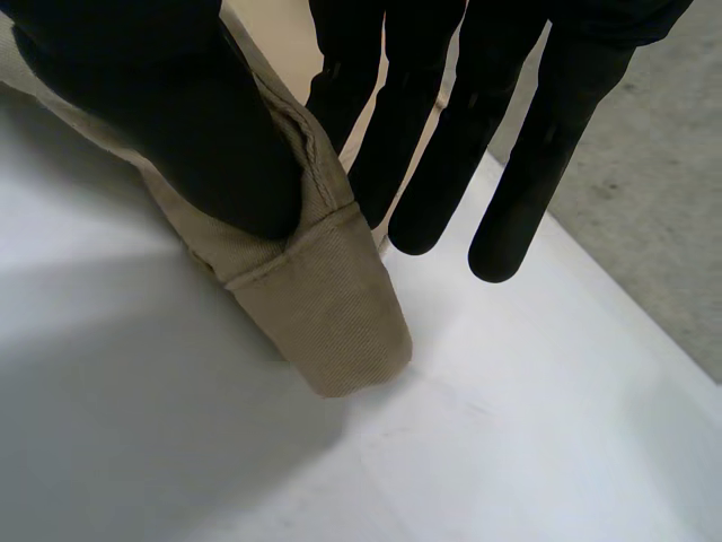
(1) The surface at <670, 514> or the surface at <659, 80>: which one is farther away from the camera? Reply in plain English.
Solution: Between the surface at <670, 514> and the surface at <659, 80>, the greater distance from the camera belongs to the surface at <659, 80>.
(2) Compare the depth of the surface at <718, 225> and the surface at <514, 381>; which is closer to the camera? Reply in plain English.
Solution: Depth-wise, of the surface at <718, 225> and the surface at <514, 381>, the nearer is the surface at <514, 381>.
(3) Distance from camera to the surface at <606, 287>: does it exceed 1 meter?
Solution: No.
